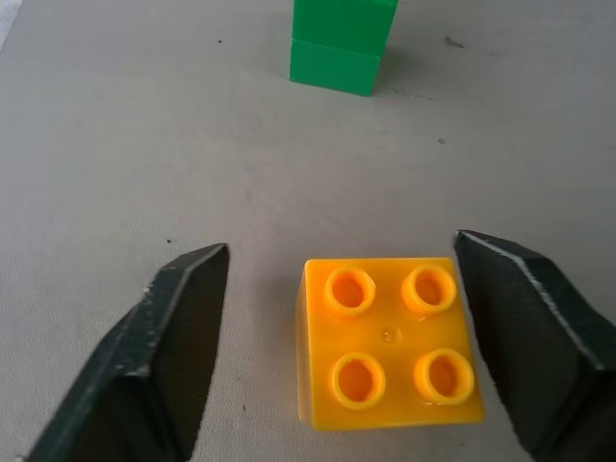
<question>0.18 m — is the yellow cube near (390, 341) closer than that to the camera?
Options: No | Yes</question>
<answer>Yes</answer>
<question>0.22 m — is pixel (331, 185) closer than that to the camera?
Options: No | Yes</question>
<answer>Yes</answer>
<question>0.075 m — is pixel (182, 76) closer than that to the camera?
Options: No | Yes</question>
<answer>No</answer>
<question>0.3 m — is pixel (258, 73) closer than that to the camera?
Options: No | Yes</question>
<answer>Yes</answer>
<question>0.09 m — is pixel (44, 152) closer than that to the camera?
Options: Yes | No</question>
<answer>No</answer>
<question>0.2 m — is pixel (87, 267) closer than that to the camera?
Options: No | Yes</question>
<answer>Yes</answer>
